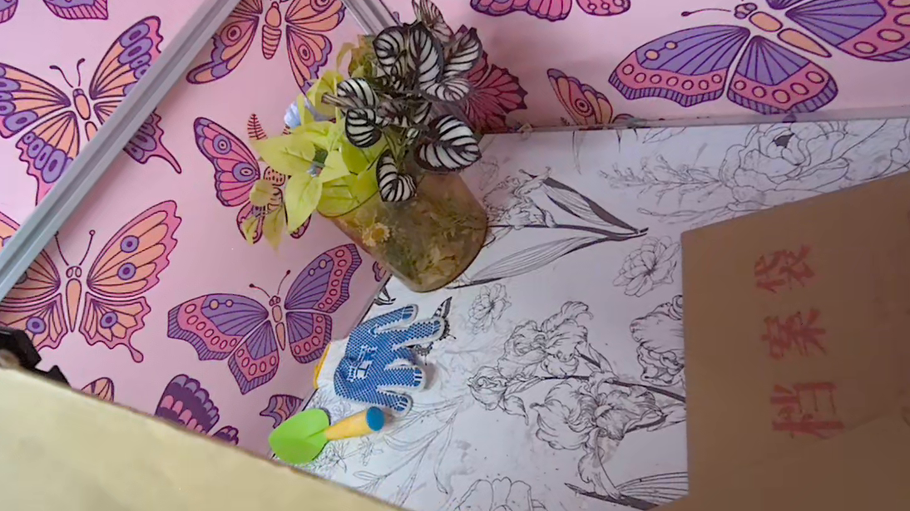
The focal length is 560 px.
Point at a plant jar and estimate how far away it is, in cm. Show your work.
Position in the image: (421, 236)
Opposite edges: (375, 258), (480, 202)
Size in pixels = √((480 − 375)² + (258 − 202)²) = 119 px
Real size ≈ 14.8 cm
Depth = focal length × real size / size in pixels = 560 × 14.8 / 119 = 69.6 cm
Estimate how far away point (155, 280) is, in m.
0.731
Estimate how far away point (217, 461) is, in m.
0.122
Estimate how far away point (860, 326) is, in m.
0.387
